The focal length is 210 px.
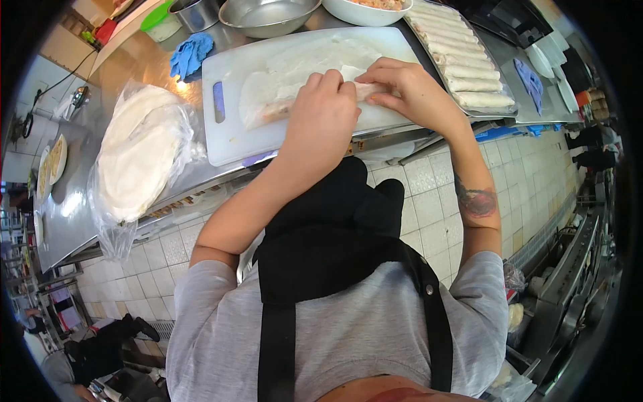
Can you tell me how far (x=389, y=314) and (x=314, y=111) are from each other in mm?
217

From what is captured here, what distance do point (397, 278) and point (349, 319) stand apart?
82 millimetres

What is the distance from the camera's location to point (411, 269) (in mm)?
225

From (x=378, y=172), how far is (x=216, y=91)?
1.00 metres

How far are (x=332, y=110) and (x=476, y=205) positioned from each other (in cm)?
25.7

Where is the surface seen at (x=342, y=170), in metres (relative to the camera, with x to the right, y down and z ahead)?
(0.087, -0.116, 0.611)

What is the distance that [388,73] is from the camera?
0.632ft

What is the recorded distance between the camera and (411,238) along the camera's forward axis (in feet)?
3.83

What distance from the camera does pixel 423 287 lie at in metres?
0.21

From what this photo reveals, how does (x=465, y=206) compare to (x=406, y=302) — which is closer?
(x=406, y=302)

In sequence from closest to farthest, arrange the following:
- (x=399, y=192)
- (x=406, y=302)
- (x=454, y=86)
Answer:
1. (x=406, y=302)
2. (x=454, y=86)
3. (x=399, y=192)

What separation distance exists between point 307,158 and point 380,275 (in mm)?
150

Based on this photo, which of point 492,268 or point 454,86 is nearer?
point 492,268

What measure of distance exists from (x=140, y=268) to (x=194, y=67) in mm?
1732

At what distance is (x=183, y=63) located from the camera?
0.773 feet

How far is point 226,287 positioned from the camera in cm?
21.9

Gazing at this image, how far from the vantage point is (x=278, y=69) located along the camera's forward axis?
9.96 inches

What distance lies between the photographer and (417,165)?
112.9 cm

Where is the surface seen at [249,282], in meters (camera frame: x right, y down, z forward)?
(-0.070, 0.080, 0.208)

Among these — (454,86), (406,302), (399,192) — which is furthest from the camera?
(399,192)

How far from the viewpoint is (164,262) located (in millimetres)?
1109

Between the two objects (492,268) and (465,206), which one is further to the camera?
(465,206)

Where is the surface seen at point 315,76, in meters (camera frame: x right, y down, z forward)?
(0.002, -0.148, 0.197)
